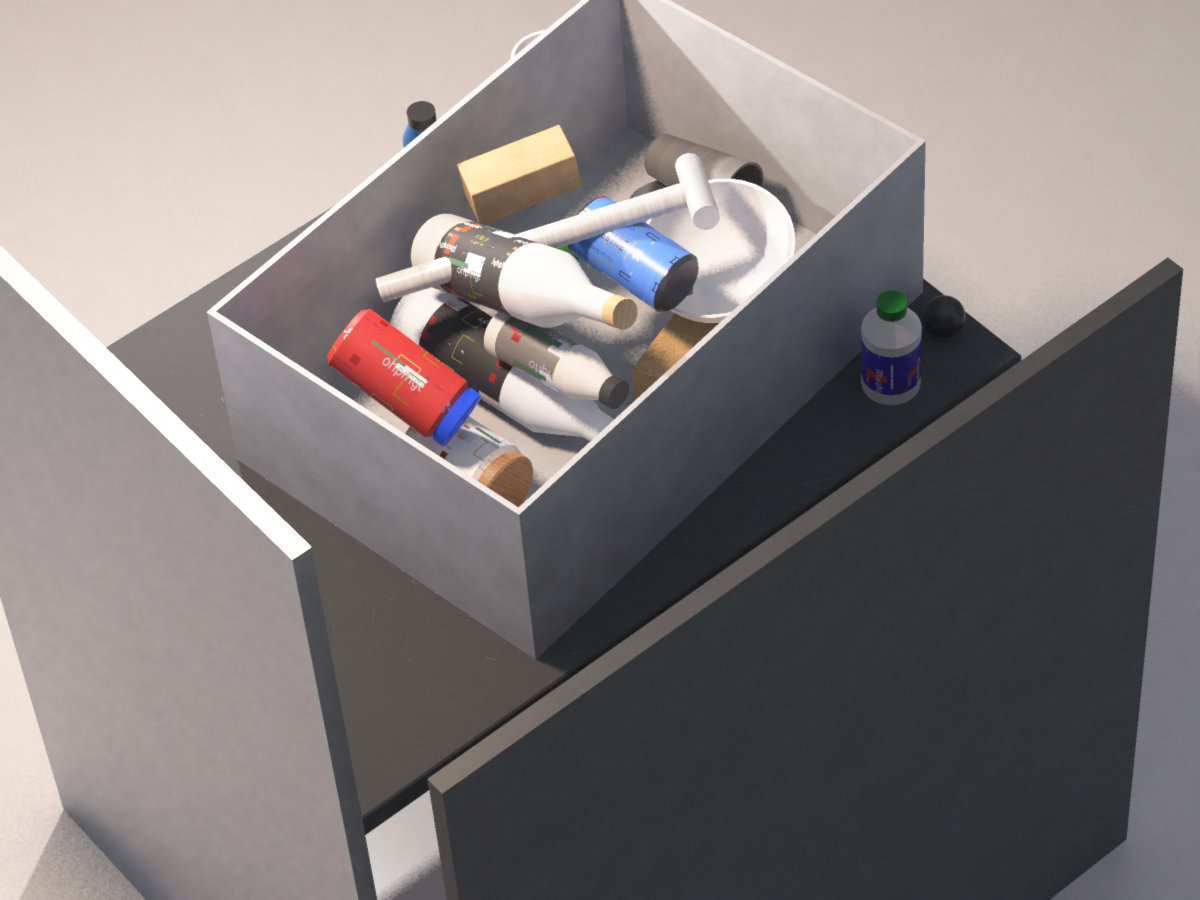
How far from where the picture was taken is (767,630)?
323.1 centimetres

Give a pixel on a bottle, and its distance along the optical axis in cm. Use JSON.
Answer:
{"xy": [554, 360], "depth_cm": 350.8}

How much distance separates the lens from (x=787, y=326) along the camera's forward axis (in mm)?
3514

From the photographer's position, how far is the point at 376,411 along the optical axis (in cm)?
365.2

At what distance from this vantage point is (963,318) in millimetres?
3657

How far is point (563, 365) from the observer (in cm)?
350.2

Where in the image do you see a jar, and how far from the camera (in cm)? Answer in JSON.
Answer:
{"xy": [403, 377], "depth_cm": 345.5}

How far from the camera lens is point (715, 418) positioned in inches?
137.42

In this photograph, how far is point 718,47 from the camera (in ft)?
12.082

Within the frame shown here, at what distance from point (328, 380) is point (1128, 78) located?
159.4 cm

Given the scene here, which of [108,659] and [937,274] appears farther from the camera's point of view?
[937,274]

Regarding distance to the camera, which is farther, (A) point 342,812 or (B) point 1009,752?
(B) point 1009,752

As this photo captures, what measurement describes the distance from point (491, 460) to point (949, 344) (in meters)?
0.505

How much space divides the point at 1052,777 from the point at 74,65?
187.7cm

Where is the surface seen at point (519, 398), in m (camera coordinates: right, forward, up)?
(-0.079, 3.576, 0.051)

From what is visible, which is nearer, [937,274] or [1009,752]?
[1009,752]

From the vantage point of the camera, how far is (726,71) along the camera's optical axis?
12.138 ft

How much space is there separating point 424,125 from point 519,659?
2.041 ft

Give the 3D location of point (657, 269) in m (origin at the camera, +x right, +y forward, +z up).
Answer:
(0.056, 3.528, 0.176)
